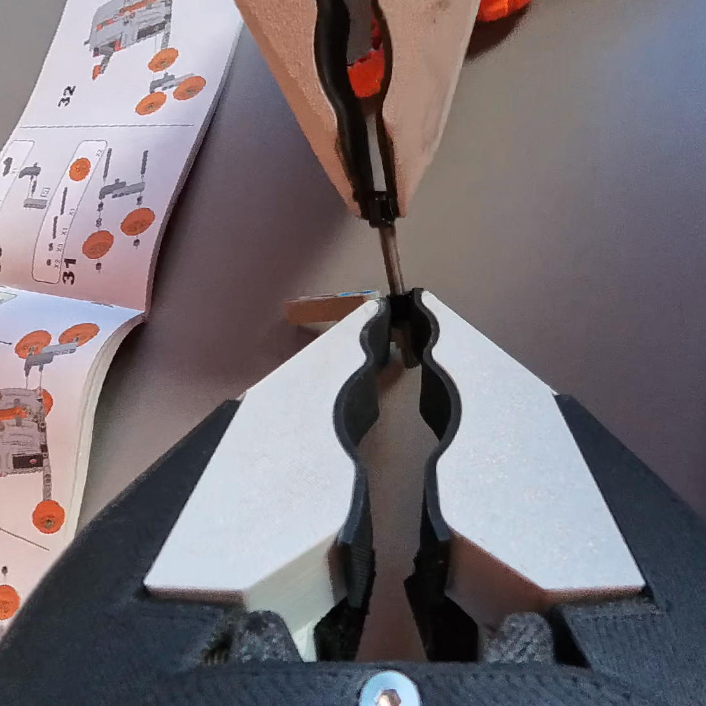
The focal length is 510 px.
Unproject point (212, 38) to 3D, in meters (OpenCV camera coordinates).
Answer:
(-0.062, -0.145, 0.241)

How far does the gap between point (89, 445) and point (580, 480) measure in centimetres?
18.7

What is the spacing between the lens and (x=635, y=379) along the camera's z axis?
5.37 inches

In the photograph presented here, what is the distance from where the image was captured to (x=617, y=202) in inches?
5.87

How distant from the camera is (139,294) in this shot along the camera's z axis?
0.22m

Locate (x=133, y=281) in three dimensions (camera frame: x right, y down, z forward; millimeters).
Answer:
(-88, -30, 221)

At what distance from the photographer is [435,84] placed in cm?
11.8

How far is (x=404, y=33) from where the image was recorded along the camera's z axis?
11.3 cm

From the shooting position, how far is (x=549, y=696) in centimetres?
4.9

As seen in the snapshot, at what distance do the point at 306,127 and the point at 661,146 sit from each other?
10.7cm

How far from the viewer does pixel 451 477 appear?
0.257ft

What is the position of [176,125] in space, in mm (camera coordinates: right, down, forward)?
(-75, -101, 235)

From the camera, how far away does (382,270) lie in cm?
17.9

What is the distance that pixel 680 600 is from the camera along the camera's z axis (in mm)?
59
